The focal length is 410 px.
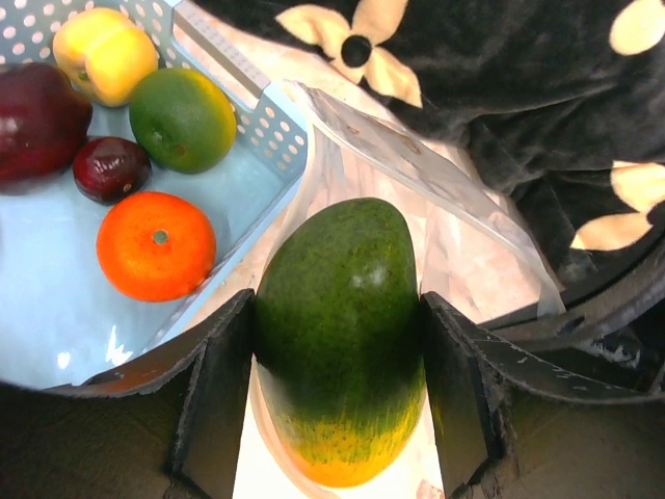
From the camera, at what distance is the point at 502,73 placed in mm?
364

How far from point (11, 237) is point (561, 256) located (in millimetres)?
490

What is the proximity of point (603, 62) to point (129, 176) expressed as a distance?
390 mm

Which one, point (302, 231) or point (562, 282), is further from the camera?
point (562, 282)

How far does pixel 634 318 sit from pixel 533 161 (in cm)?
35.9

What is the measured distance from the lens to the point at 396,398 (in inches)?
5.07

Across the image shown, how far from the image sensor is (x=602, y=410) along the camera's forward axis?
40 mm

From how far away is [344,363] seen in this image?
0.391ft

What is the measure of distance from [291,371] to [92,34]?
11.16 inches

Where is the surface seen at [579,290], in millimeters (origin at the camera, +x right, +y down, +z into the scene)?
(82, 14, 137)

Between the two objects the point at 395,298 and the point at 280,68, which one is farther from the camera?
the point at 280,68

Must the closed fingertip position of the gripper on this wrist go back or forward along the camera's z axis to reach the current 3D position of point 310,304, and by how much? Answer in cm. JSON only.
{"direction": "back", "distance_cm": 2.9}

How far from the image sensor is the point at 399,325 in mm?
126

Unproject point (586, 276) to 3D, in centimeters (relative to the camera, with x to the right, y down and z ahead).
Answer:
(26.7, 2.8, 43.2)

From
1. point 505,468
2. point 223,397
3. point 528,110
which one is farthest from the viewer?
point 528,110

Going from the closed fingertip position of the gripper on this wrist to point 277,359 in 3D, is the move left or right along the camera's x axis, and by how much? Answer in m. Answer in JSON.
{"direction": "left", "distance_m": 0.019}

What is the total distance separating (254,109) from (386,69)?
6.38 inches

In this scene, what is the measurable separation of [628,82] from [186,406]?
0.43 m

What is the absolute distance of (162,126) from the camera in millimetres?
278

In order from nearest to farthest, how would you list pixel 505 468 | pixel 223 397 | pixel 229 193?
pixel 505 468 < pixel 223 397 < pixel 229 193

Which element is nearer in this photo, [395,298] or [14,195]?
[395,298]

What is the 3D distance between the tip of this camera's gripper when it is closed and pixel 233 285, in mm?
206

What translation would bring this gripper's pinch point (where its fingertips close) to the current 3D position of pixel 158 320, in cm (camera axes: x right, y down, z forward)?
(-13.6, 3.4, 15.5)

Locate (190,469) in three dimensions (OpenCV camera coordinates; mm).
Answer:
(-25, 38, 69)

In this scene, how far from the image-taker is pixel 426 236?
41.6cm

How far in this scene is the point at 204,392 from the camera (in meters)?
0.07

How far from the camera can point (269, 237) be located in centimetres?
35.5
